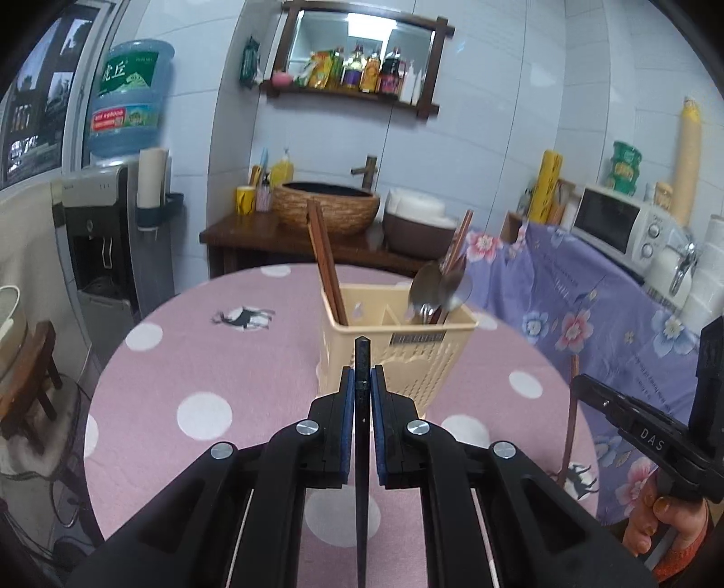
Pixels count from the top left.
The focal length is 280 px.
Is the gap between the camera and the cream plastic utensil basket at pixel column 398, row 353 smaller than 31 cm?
Yes.
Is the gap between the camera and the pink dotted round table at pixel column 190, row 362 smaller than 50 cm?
Yes.
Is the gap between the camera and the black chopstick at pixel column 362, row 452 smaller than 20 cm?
Yes.
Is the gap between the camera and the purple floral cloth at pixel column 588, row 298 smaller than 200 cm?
Yes.
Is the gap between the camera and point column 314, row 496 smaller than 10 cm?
No.
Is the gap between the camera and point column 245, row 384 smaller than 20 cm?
No.
